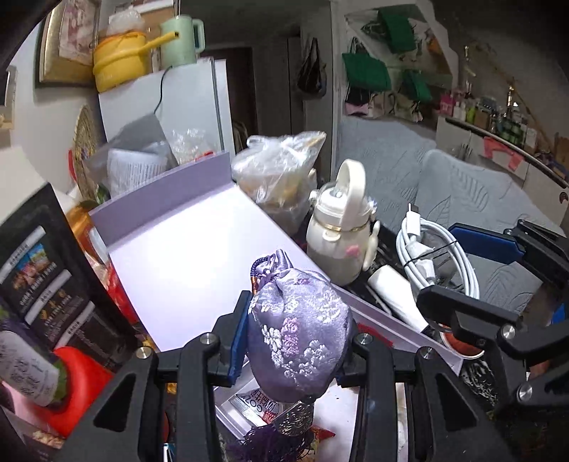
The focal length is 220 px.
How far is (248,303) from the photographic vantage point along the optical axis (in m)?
0.10

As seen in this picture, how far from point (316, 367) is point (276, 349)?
0.02 meters

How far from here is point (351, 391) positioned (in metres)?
0.21

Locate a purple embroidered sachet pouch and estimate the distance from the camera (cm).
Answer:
(299,327), 7.9 cm

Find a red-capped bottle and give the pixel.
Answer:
(43, 377)

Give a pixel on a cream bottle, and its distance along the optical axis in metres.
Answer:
(338, 230), 0.281 metres

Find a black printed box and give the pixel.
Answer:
(44, 281)

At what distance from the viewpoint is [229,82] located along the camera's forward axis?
2758mm

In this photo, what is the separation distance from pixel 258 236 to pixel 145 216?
161 mm

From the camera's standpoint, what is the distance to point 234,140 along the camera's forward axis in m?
0.84

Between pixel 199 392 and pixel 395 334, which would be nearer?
pixel 199 392

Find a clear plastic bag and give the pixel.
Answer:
[281, 170]

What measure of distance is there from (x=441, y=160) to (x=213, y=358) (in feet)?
1.85

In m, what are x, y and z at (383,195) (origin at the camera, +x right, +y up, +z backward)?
(0.351, 0.157, -0.697)

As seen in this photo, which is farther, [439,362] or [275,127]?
[275,127]

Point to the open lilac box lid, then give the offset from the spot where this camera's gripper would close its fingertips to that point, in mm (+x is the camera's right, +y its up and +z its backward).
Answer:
[185,248], offset (-123, 25, -125)

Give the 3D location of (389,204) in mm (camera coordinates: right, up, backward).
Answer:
(363, 122, -680)

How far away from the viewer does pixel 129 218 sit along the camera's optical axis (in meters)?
0.23

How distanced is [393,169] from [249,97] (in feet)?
10.91

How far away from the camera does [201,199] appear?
0.992 ft

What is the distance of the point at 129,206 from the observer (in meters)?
0.23

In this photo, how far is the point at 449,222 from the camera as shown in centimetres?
40.6
